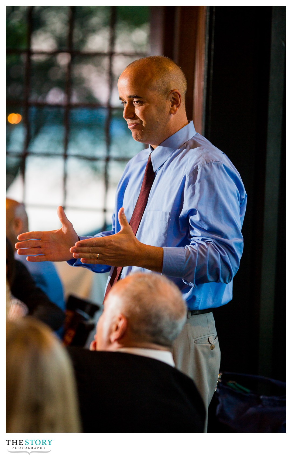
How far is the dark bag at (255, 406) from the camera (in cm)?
432.9
